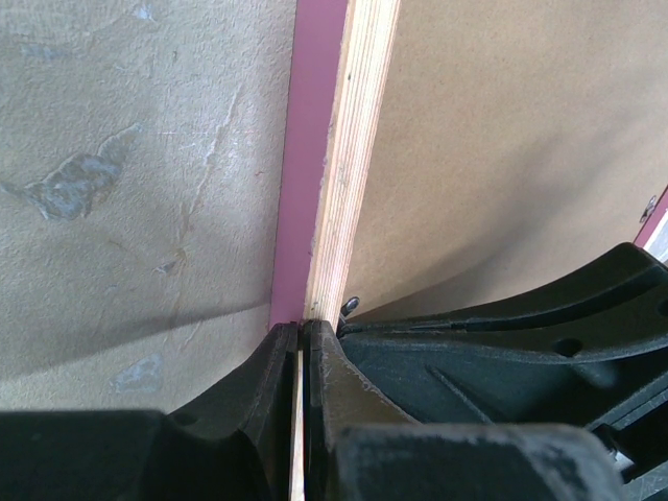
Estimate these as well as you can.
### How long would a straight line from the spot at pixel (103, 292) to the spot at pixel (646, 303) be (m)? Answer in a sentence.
The distance separating the spot at pixel (103, 292) and the spot at pixel (646, 303) is roughly 0.17 m.

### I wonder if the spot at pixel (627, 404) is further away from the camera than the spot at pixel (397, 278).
No.

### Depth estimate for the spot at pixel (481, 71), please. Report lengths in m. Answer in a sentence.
The depth of the spot at pixel (481, 71) is 0.15 m.

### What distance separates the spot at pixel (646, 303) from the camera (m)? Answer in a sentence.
Looking through the camera, the spot at pixel (646, 303) is about 0.15 m away.

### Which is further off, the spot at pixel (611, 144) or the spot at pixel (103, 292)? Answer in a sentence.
Between the spot at pixel (611, 144) and the spot at pixel (103, 292), the greater distance from the camera belongs to the spot at pixel (611, 144).

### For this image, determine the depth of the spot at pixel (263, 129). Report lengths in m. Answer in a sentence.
Measured from the camera, the spot at pixel (263, 129) is 0.12 m away.

